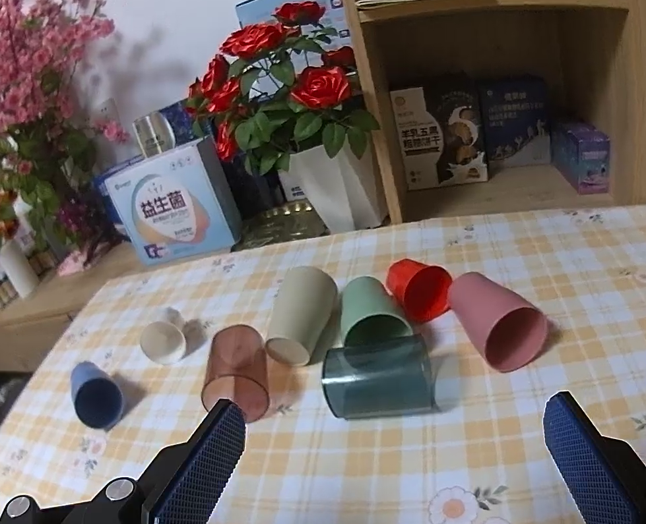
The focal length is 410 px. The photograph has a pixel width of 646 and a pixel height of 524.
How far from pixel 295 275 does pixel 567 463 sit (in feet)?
1.38

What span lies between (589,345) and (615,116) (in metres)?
0.47

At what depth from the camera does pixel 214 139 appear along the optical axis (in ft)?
2.73

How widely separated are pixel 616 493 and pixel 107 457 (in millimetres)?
512

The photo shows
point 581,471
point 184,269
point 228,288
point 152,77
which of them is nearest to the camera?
point 581,471

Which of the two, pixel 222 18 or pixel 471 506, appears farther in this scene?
pixel 222 18

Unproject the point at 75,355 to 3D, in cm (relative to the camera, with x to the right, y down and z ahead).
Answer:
(-46.1, 15.5, 63.4)

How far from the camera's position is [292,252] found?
0.70 meters

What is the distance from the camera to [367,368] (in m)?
0.34

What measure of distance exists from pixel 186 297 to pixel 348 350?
0.41 m

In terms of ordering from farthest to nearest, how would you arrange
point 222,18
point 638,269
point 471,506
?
point 222,18 → point 638,269 → point 471,506

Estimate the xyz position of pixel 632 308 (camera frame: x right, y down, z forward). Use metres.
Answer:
(0.348, 0.047, 0.363)

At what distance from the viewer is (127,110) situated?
3.464ft

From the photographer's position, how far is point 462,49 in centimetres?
79.0

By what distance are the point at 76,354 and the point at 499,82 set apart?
0.99m

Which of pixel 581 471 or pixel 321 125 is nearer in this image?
pixel 581 471

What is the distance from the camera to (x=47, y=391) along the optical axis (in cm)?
56.1

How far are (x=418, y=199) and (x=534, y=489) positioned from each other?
0.64 meters

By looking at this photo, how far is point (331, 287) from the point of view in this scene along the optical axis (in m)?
0.49

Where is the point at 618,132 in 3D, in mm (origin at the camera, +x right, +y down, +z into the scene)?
(501, -243, 549)

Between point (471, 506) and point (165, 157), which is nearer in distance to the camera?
point (471, 506)

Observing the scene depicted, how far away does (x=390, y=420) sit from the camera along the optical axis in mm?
352

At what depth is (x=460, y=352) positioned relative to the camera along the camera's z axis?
0.40m
